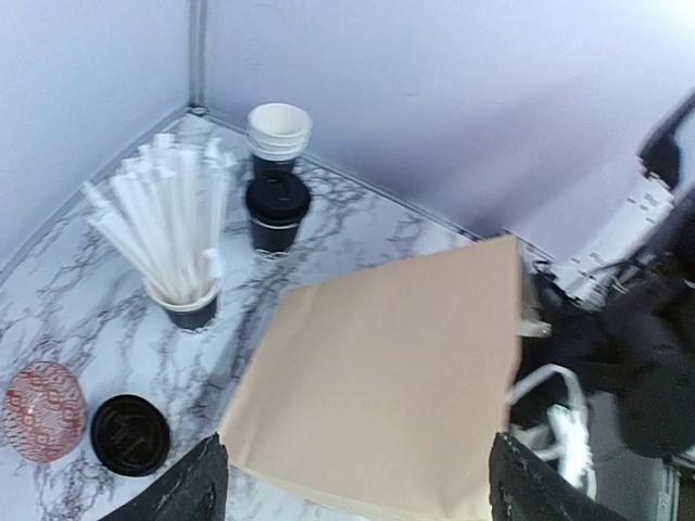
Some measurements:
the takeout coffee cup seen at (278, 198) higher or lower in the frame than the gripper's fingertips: higher
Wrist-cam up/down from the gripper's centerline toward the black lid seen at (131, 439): down
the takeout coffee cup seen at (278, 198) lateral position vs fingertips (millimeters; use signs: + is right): -95
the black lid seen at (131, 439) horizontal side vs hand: left
